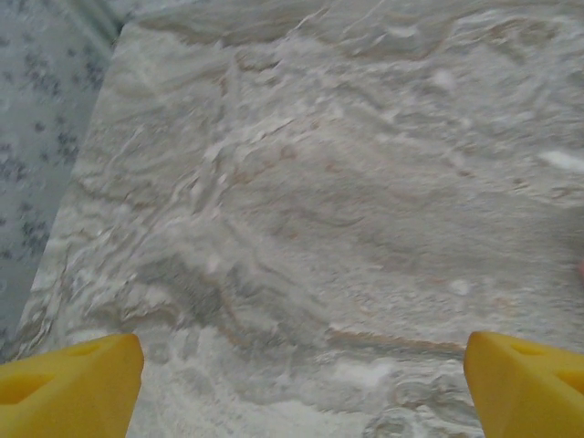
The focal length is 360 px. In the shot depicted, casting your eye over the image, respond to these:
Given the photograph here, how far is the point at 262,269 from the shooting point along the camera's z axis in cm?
26.8

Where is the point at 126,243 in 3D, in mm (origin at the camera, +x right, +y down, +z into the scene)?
(-149, 21, 313)

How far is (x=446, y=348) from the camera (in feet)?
0.70

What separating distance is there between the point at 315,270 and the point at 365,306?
43 mm

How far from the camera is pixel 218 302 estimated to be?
0.27 m

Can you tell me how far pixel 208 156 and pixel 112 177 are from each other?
105mm

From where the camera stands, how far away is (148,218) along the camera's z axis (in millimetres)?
318

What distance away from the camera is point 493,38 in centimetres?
29.5

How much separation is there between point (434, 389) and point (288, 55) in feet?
1.02

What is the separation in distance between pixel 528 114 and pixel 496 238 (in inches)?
4.01

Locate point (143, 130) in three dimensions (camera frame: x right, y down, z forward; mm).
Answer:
(-157, -92, 366)

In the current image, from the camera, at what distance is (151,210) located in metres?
0.32

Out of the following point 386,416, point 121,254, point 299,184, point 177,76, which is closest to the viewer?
point 386,416

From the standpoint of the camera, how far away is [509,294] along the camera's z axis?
8.55 inches

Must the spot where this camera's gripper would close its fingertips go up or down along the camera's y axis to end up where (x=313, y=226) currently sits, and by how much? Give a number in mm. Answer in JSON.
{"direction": "up", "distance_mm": 30}

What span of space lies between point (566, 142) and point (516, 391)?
240 mm

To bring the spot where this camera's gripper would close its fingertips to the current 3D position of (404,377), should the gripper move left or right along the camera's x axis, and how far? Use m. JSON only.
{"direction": "right", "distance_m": 0.064}

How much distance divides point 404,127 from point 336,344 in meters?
0.17

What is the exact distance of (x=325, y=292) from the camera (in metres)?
0.25

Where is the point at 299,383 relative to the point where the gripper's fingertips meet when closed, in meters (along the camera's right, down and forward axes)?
(0.001, 0.070, 0.136)

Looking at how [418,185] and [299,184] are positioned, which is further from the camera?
[299,184]

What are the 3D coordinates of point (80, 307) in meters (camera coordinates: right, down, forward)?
(-0.182, 0.075, 0.299)

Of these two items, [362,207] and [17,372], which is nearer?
[17,372]

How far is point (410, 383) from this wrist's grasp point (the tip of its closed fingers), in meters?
0.15

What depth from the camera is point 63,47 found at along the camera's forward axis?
41.7 cm

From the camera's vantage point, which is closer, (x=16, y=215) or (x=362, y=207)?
(x=362, y=207)

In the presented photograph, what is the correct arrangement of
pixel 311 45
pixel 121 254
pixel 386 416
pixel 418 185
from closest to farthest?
pixel 386 416, pixel 418 185, pixel 121 254, pixel 311 45
